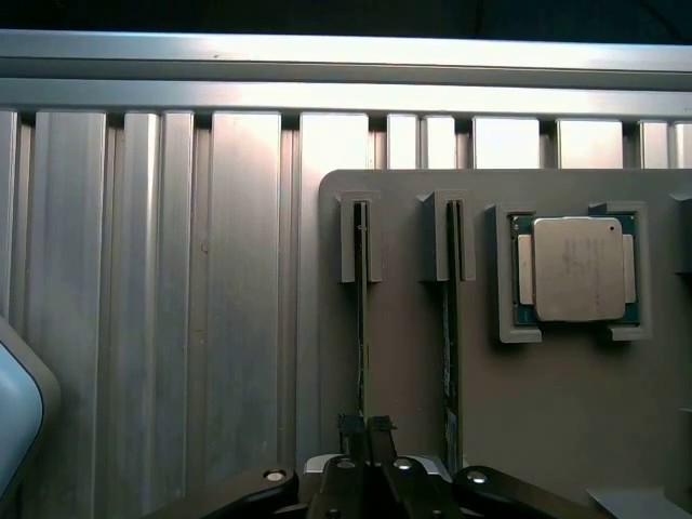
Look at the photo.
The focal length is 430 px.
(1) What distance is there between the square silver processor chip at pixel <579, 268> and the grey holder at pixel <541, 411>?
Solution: approx. 6.4cm
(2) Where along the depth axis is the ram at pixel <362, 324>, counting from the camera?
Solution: approx. 15.9cm
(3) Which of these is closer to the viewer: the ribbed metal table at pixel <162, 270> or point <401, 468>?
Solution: point <401, 468>
